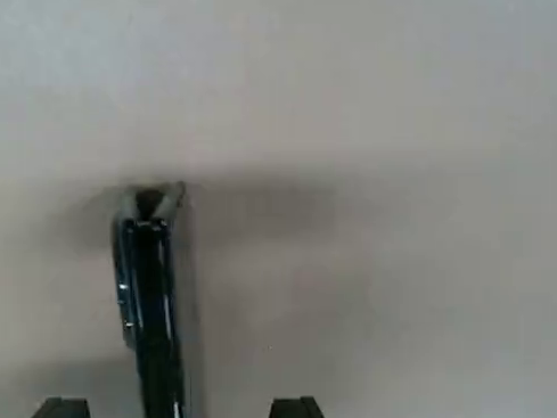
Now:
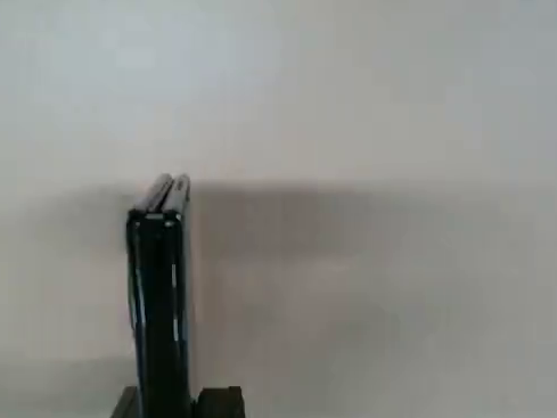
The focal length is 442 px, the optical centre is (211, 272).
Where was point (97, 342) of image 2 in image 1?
out of view
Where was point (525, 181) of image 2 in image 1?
[332, 15]
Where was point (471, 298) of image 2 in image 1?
[299, 165]
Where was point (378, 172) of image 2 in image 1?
[161, 17]
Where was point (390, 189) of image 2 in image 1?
[179, 38]
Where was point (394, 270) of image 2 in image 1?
[206, 139]
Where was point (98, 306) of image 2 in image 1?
out of view
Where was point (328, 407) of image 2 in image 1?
hidden
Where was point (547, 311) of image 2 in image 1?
[385, 172]
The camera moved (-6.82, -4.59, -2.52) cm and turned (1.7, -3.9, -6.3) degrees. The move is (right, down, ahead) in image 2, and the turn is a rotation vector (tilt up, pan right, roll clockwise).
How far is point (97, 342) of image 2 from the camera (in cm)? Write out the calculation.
Same point in image 1: out of view, so can't triangulate
Depth ≈ 21.5 cm
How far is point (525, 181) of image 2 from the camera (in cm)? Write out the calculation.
Same point in image 1: (332, 15)
Lens distortion: small
Corrected for the turn = (332, 15) rotated by (-1.7, 3.9, 6.3) degrees = (390, 43)
Parallax in y = 43 − 181 = -138 px
Pixels from centre = 43 − 272 = -229 px
Depth = (focal length × move down − pixels from centre × move ahead) / parallax = (442 × (-4.59) − (-229) × (-2.52)) / (-138) = (-2028.78 − 577.08) / (-138) = -2605.86 / (-138) = 18.9 cm
